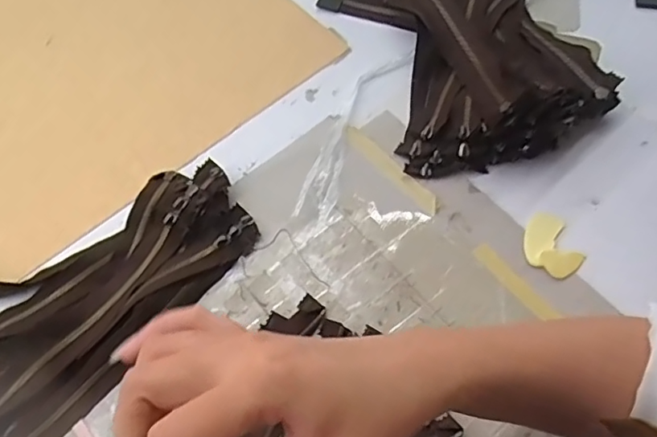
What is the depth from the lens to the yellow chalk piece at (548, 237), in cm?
50.3
